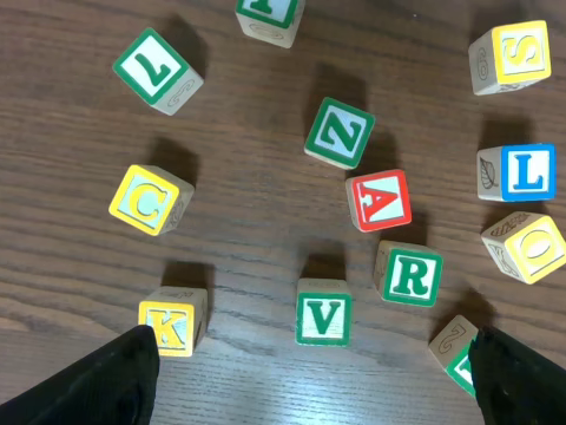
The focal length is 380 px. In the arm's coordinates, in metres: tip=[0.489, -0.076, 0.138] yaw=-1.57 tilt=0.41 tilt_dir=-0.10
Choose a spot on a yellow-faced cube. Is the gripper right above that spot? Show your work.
Yellow-faced cube: pixel (525, 242)
Spot straight below the gripper: (299, 257)
Offset right in the picture ≈ 0.123 m
Offset up in the picture ≈ 0.014 m
Picture right, in the arm's axes = (cos(yaw), sin(yaw)) = (cos(-1.57), sin(-1.57)) = (0.001, -1.000)
Picture up, in the arm's axes = (-sin(yaw), cos(yaw)) = (1.000, 0.001)
Move = offset right * picture right + offset up * picture up = 0.123 * (0.001, -1.000) + 0.014 * (1.000, 0.001) = (0.014, -0.123) m
Goal = tip + move = (0.489, -0.076) + (0.014, -0.123) = (0.503, -0.199) m
Length of the move = sqrt(0.014^2 + (-0.123)^2) = 0.124 m
Lined up (within 0.02 m)? 0.124 >= 0.02, so no
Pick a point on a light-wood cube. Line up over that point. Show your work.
Light-wood cube: pixel (173, 308)
Spot straight below the gripper: (299, 257)
Offset right in the picture ≈ -0.069 m
Offset up in the picture ≈ -0.024 m
Picture right, in the arm's axes = (cos(yaw), sin(yaw)) = (cos(-1.57), sin(-1.57)) = (0.001, -1.000)
Picture up, in the arm's axes = (-sin(yaw), cos(yaw)) = (1.000, 0.001)
Move = offset right * picture right + offset up * picture up = -0.069 * (0.001, -1.000) + (-0.024) * (1.000, 0.001) = (-0.024, 0.069) m
Goal = tip + move = (0.489, -0.076) + (-0.024, 0.069) = (0.465, -0.007) m
Length of the move = sqrt((-0.024)^2 + 0.069^2) = 0.073 m
Lined up before the move (within 0.02 m)? 0.073 >= 0.02, so no
